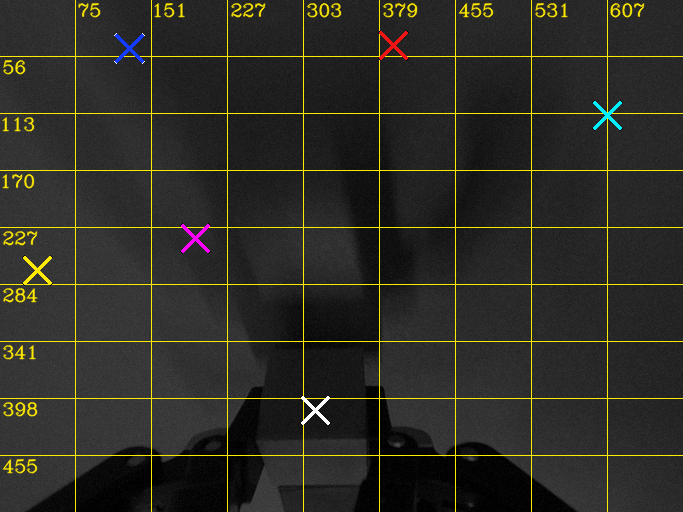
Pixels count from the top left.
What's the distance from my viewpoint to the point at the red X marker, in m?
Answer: About 0.104 meters.
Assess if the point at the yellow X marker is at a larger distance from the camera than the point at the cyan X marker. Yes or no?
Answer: Yes.
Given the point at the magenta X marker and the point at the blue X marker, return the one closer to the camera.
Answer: The point at the blue X marker.
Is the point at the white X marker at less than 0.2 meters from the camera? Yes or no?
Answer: Yes.
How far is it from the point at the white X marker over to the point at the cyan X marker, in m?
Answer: About 0.126 meters.
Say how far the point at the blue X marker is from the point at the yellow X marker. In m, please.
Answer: About 0.088 meters.
